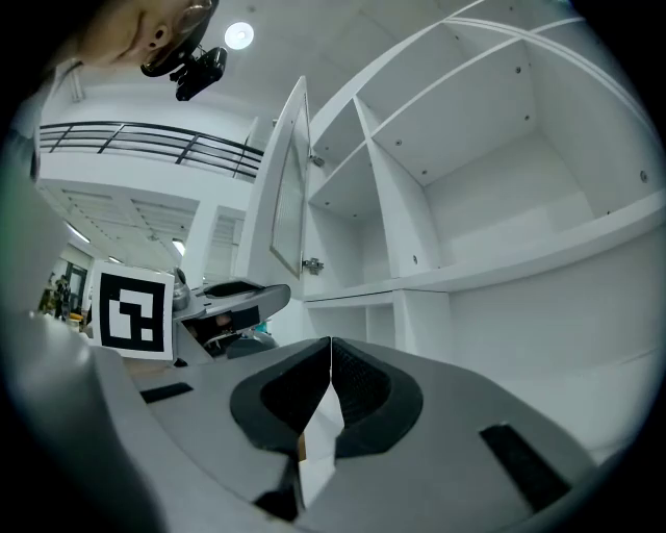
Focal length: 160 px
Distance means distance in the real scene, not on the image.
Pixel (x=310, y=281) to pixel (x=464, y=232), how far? Close to 41.6 cm.
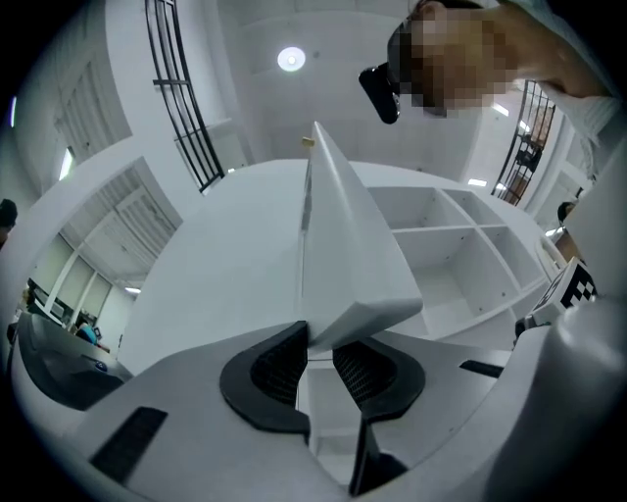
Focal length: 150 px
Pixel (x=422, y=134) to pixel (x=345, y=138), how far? Close to 204.3 cm.
